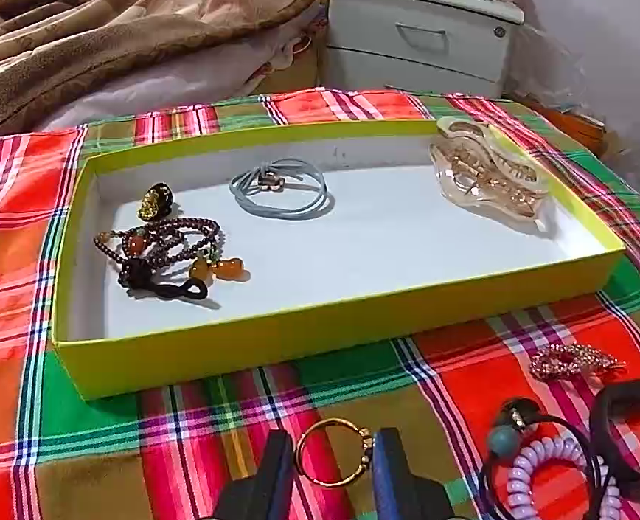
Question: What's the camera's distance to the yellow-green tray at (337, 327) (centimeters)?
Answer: 17.2

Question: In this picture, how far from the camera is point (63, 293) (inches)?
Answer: 6.4

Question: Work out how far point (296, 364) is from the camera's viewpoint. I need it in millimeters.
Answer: 179

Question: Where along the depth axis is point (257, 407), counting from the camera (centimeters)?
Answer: 16.2

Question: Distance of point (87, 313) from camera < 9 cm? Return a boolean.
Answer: false

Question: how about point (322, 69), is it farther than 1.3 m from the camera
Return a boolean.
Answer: false

